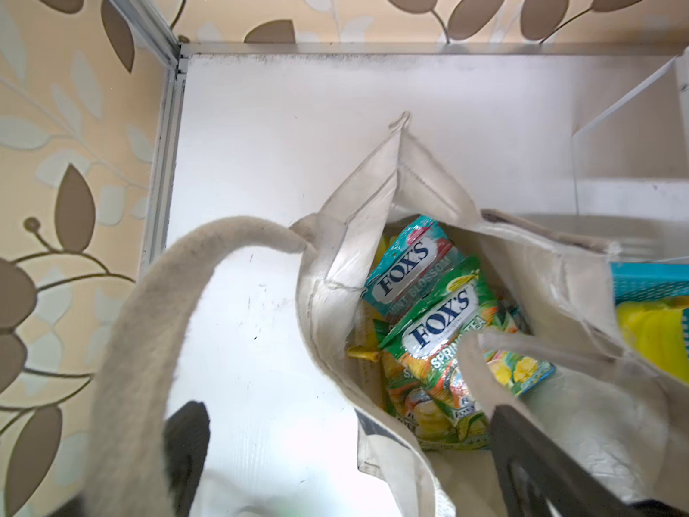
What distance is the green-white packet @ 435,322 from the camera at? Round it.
approx. 29 centimeters
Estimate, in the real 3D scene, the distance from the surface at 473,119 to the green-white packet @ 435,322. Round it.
approx. 35 centimeters
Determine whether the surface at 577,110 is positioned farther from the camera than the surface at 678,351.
yes
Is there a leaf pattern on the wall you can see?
Yes, the wall has a leaf pattern on it.
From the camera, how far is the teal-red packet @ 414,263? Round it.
approx. 35 centimeters
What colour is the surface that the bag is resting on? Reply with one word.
White
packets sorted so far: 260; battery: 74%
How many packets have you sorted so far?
260 packets
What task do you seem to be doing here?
Packing or unpacking a cloth bag
